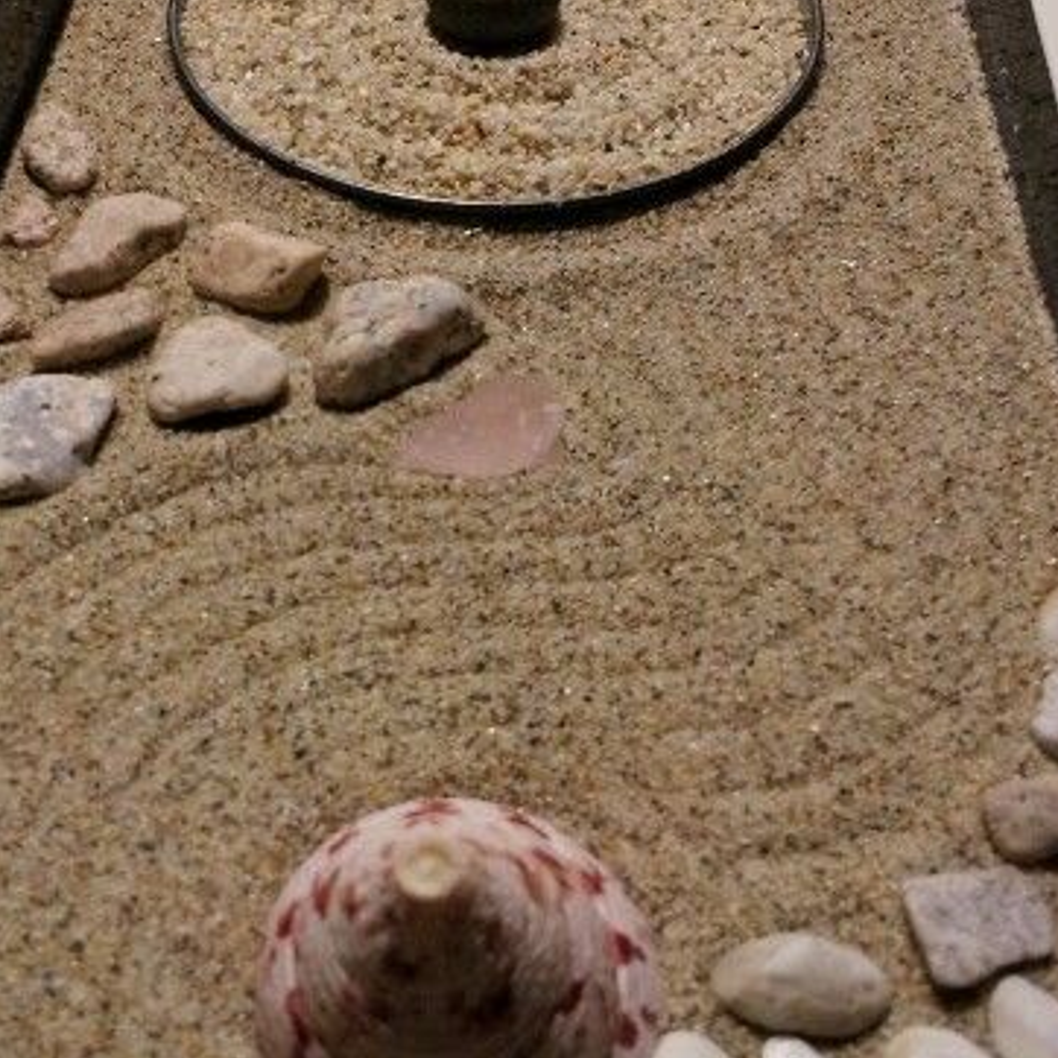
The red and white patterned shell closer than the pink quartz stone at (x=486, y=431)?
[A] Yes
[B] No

A

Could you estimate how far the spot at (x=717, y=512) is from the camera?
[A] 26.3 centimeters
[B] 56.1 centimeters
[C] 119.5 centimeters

B

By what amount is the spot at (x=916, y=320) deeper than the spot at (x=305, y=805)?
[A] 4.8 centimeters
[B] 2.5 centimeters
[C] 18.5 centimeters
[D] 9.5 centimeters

D

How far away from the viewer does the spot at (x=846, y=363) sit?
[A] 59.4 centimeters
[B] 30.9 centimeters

A

